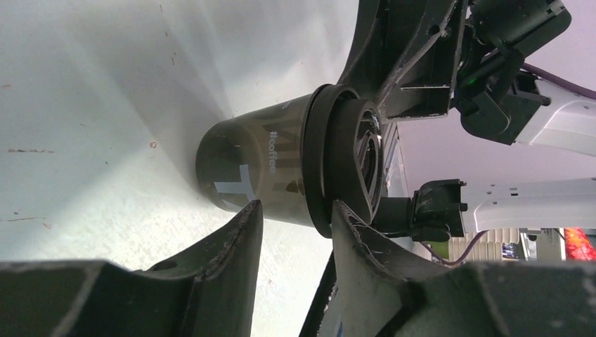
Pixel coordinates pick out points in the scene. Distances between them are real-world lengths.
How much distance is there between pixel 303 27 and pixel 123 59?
236mm

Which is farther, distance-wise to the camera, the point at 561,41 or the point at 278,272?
the point at 561,41

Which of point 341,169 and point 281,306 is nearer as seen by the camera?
point 341,169

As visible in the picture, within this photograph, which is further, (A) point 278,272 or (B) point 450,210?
(B) point 450,210

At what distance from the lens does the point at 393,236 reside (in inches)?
20.05

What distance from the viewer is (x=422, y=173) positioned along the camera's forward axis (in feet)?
2.683

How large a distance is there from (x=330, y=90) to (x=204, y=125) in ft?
0.334

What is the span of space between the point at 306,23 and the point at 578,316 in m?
0.378

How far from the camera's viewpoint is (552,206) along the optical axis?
38.3 centimetres

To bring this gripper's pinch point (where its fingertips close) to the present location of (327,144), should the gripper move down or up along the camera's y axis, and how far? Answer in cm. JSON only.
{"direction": "up", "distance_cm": 3.0}

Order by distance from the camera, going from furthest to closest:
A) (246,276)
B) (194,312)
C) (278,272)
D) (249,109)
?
(278,272) → (249,109) → (246,276) → (194,312)

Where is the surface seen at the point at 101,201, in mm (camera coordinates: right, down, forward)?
(-100, 16, 152)

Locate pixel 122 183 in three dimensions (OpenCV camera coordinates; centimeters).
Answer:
(-9.5, 0.7, 16.1)

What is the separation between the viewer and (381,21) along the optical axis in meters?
0.247

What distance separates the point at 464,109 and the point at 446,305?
32.3 centimetres

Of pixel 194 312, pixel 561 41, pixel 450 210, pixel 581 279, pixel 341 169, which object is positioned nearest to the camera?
pixel 581 279

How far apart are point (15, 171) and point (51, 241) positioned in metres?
0.033

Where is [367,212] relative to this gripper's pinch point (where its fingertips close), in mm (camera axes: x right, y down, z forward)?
(37, 4, 6)

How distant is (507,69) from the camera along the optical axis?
0.915ft

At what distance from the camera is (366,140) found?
6.71 inches

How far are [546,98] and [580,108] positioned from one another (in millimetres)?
34

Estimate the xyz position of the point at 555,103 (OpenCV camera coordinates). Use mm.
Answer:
(253, -66, 296)

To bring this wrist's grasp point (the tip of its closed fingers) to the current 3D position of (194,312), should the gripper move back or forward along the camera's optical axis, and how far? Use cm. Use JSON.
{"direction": "back", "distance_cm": 9.6}

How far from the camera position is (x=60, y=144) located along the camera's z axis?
0.450ft

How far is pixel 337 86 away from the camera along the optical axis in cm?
15.7

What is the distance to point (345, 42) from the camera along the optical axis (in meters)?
0.470

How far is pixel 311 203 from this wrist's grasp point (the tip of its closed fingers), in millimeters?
8
